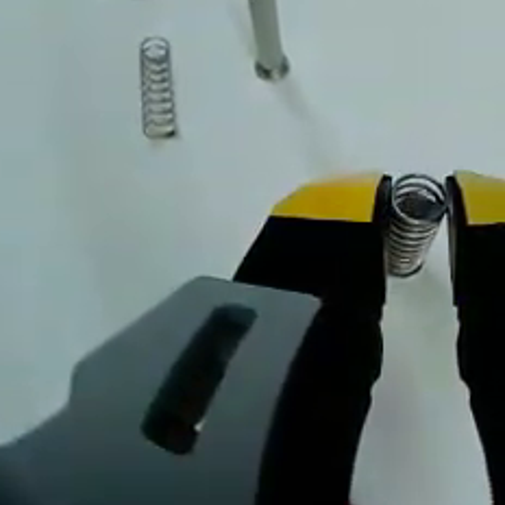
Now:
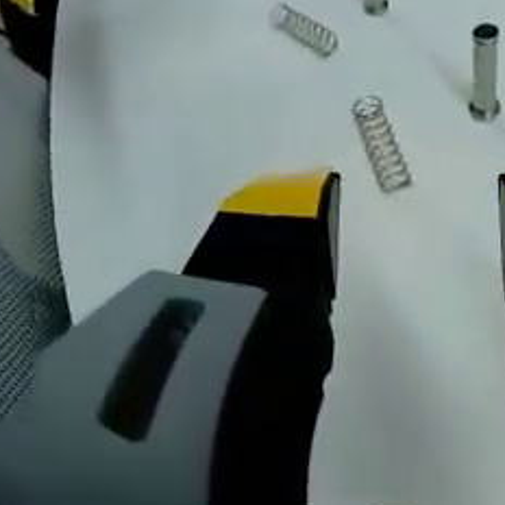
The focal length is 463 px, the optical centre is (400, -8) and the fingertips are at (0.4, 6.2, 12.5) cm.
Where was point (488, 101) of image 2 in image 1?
[274, 58]
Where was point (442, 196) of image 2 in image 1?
[208, 152]
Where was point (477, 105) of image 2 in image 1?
[263, 62]
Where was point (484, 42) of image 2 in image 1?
out of view
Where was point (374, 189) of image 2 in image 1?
[141, 134]
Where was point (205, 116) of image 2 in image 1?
[17, 42]
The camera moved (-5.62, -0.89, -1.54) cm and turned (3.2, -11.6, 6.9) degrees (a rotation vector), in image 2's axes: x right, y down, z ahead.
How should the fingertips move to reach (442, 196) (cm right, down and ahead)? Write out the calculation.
Same point in image 1: (208, 152)
Lens distortion: too large to triangulate
Depth by eye ≈ 19.8 cm
Right of the camera ≈ 1.9 cm
Down from the camera ≈ 9.5 cm
From the fingertips = (right, down, depth) − fingertips = (1.9, 9.5, 19.8) − (0.4, 6.2, 12.5) = (1.5, 3.3, 7.3) cm
Would the fingertips close on that exact spot? no
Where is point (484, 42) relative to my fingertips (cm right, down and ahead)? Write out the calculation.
Same point in image 1: out of view, so can't triangulate
Depth by eye ≈ 19.9 cm
Right of the camera = (x − centre x) × depth ÷ focal length = (484 − 400) × 19.9 ÷ 463 = 3.6 cm
Down from the camera = (y − centre y) × depth ÷ focal length = (42 − (-8)) × 19.9 ÷ 463 = 2.1 cm
From the fingertips = (right, down, depth) − fingertips = (3.6, 2.1, 19.9) − (0.4, 6.2, 12.5) = (3.2, -4.1, 7.4) cm
Would the fingertips close on that exact spot? no
